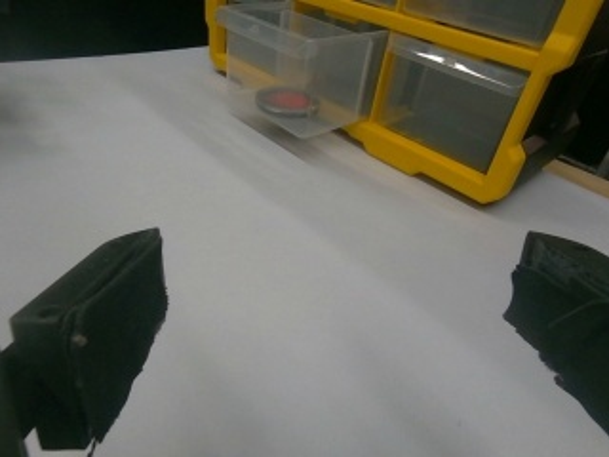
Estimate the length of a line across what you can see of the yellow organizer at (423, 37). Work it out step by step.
Real size ≈ 12.1 cm
Edge pixels: (447, 25), (447, 185)
Apparent size = 185 - 25 = 160 px
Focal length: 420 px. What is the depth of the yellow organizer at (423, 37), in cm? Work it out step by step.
Depth = focal length · real size / apparent size = 420 · 12.1 / 160 = 31.8 cm
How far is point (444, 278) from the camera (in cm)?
26.3
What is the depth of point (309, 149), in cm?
38.7
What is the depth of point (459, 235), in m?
0.303
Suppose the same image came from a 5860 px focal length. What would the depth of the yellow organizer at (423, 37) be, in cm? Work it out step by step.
Depth = focal length · real size / apparent size = 5860 · 12.1 / 160 = 443.2 cm
